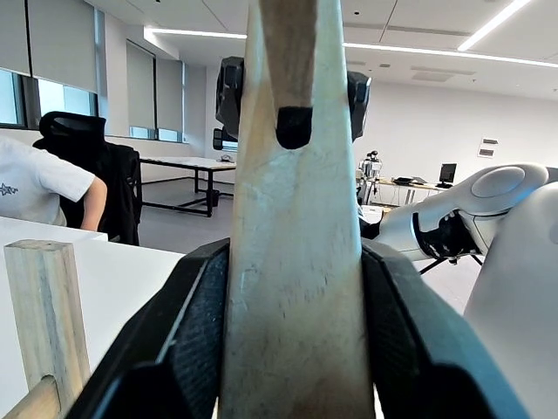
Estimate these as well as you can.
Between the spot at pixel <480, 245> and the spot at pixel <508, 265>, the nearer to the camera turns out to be the spot at pixel <508, 265>.
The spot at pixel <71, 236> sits 0.748 m from the camera.
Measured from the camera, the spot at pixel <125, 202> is 1.173 m away.
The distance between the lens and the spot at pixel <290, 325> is 0.070 m.
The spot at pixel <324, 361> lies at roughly 0.067 m from the camera.
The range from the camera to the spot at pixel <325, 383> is 0.067 m.
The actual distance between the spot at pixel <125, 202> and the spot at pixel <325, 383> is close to 1.332 m.
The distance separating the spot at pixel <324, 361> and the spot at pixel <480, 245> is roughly 0.295 m.
